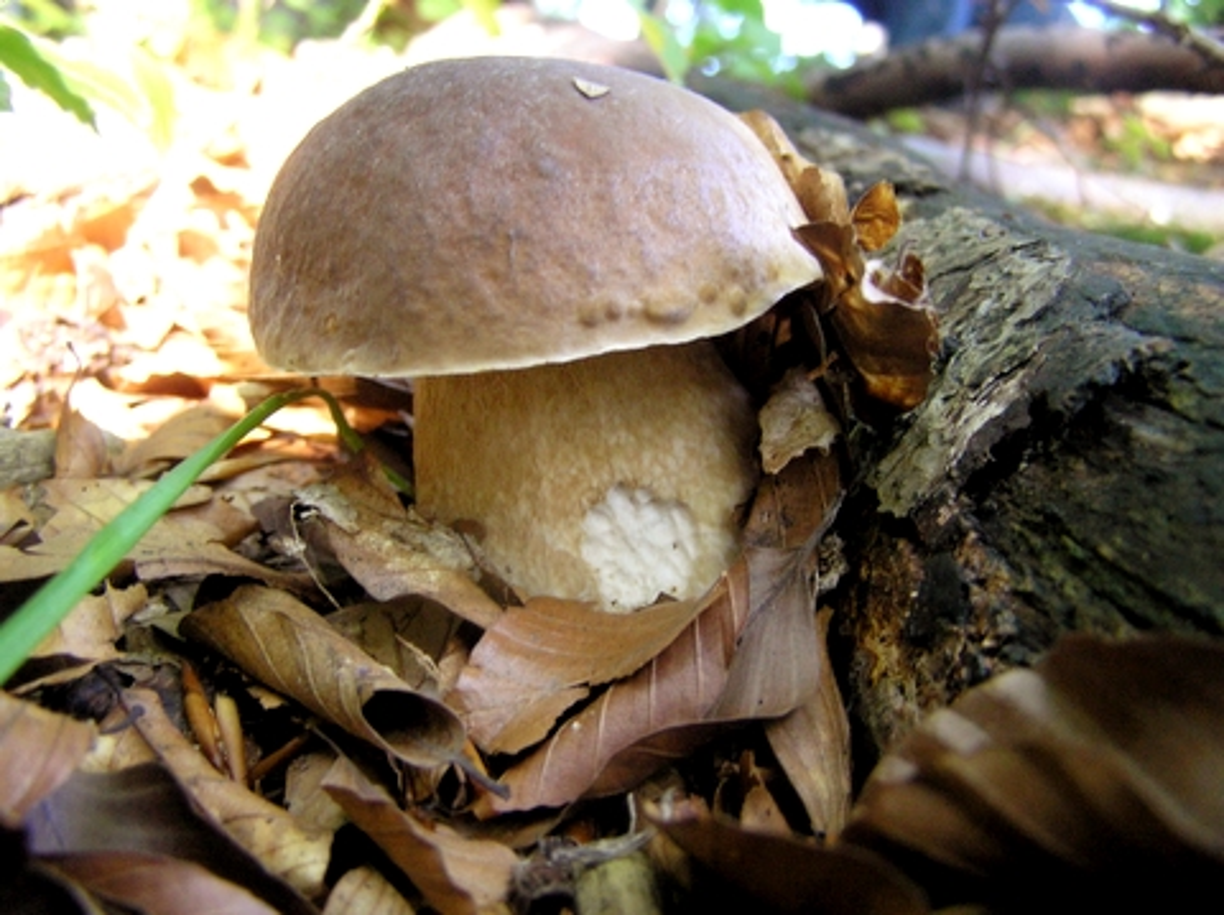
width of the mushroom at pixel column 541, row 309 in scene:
107 millimeters
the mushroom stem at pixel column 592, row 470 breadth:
70 millimeters
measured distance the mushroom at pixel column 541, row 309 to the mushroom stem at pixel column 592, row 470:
50 millimeters
